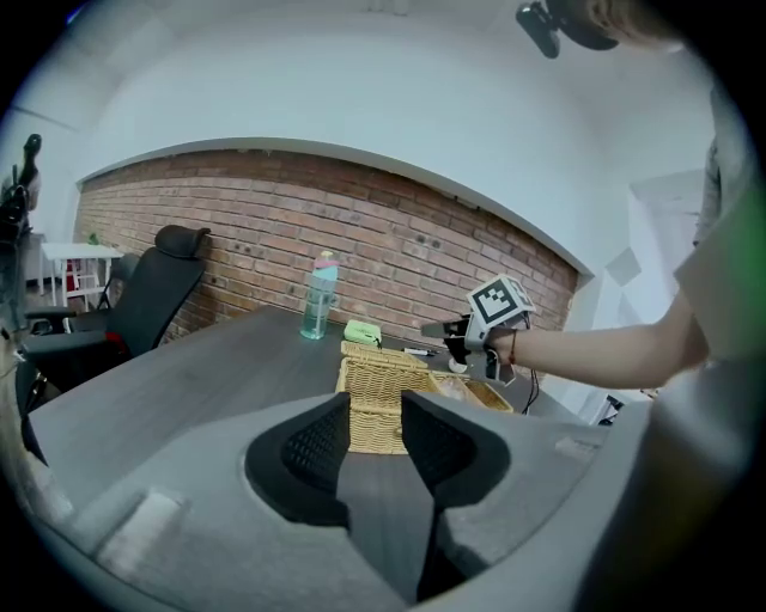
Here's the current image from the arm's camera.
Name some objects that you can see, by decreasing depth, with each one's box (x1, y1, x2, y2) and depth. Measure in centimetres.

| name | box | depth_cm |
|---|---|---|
| green case | [344, 320, 382, 347] | 64.3 |
| teal water bottle | [300, 251, 339, 339] | 51.5 |
| wicker basket | [336, 357, 438, 454] | 33.7 |
| wicker basket | [432, 372, 513, 412] | 33.3 |

